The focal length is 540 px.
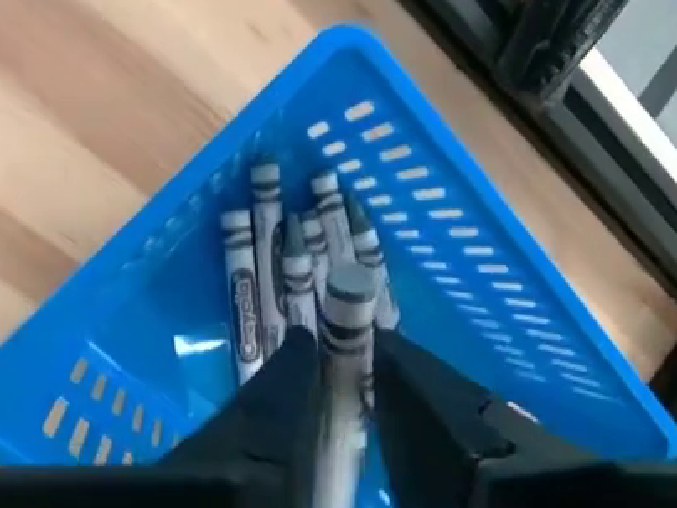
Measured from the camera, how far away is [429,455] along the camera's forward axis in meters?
0.073

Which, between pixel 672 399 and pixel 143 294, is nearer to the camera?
pixel 143 294

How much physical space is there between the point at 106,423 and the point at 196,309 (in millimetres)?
43

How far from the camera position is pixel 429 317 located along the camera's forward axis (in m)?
0.189

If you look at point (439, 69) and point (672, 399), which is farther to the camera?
point (672, 399)

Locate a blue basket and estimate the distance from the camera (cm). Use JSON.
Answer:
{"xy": [476, 259], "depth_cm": 15.4}

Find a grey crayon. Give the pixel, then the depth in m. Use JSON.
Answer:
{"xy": [342, 351], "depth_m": 0.095}

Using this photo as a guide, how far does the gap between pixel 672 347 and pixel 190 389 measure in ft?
0.656

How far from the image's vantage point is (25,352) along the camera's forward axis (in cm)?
9.9

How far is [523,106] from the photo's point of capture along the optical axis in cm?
18.8

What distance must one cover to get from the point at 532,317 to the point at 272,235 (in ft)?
0.261

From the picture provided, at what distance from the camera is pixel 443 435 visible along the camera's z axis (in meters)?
0.068

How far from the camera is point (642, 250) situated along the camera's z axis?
8.67 inches

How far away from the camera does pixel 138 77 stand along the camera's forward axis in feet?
0.497

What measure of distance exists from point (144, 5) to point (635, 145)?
16.4cm

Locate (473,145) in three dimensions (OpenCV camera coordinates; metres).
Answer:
(0.046, -0.038, 0.192)

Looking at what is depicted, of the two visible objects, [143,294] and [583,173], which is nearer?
[143,294]

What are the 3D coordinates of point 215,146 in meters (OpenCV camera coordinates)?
(-0.024, -0.021, 0.105)

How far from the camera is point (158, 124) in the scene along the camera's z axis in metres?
0.155
